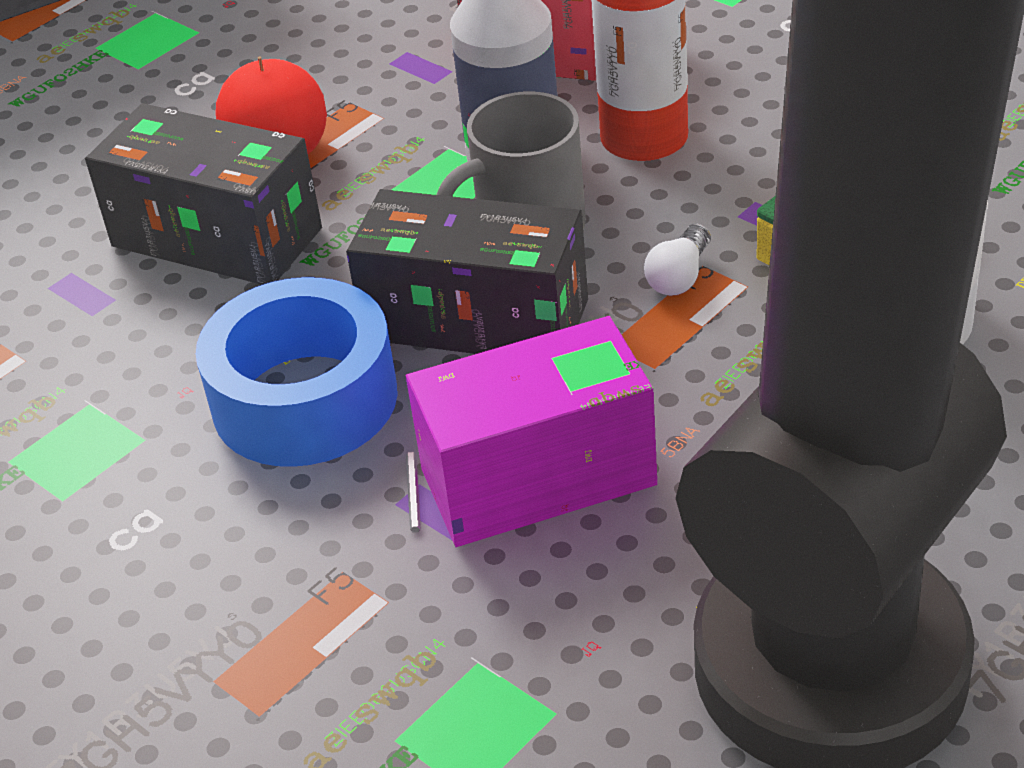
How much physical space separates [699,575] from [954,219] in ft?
1.101

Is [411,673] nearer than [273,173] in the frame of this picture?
Yes

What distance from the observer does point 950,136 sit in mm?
603

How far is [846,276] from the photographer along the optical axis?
2.133 feet

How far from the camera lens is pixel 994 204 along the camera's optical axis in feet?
3.698

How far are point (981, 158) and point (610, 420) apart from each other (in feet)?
1.118

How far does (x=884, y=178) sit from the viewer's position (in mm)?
615

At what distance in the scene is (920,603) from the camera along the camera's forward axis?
2.801 feet

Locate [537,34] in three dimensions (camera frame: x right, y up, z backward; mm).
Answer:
(16, 221, -1127)

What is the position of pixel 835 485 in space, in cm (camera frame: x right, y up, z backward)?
(12.9, -4.0, -70.8)

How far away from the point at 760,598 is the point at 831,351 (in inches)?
5.69

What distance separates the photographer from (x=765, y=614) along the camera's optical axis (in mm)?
780

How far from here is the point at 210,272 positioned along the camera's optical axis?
1.144 metres

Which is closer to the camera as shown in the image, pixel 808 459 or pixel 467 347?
pixel 808 459

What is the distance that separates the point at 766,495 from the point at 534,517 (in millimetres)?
247

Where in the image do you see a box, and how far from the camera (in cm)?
(206, 193), 109.4 cm

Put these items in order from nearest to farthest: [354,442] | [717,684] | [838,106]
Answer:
[838,106] → [717,684] → [354,442]

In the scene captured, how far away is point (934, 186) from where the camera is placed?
0.618 meters
